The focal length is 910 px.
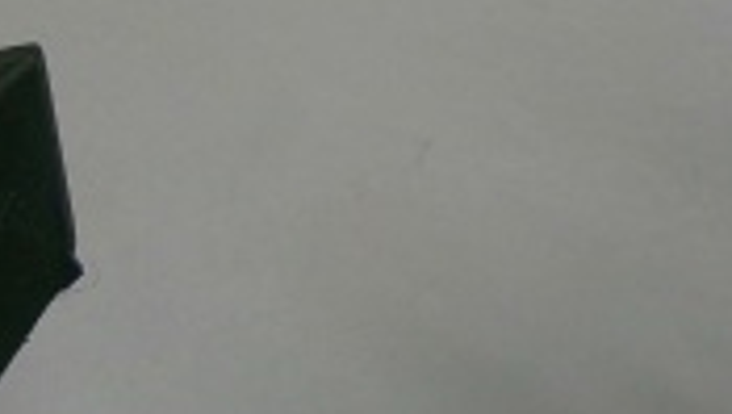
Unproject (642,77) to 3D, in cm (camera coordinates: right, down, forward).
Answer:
(5.5, -2.6, 17.6)

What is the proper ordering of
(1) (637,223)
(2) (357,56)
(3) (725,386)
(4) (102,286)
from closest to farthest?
(3) (725,386), (1) (637,223), (4) (102,286), (2) (357,56)

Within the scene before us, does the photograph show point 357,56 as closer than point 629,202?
No

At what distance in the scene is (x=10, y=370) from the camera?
0.171m

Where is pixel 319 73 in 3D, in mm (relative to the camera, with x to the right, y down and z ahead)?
(-10, -29, 198)

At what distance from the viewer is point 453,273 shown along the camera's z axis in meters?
0.160

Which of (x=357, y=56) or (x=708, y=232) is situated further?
(x=357, y=56)

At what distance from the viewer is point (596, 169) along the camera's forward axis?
16.6 centimetres

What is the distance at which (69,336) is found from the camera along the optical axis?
6.79 inches

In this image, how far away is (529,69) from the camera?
184 mm

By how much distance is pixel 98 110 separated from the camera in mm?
207

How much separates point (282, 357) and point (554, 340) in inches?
1.79

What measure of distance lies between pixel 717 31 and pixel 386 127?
2.78 inches

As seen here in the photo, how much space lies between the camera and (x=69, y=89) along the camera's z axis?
0.700 ft

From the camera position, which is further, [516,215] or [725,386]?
[516,215]

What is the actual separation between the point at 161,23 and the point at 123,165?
44 millimetres

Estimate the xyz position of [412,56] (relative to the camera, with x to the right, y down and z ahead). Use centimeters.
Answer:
(1.0, -3.3, 19.4)

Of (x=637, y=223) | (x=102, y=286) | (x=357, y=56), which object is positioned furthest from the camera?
(x=357, y=56)

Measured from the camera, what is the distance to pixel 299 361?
15.8cm

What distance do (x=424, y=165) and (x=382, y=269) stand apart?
0.94 inches

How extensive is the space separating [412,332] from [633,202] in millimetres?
45

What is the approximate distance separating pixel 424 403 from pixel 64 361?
0.215ft

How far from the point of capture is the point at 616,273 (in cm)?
15.2
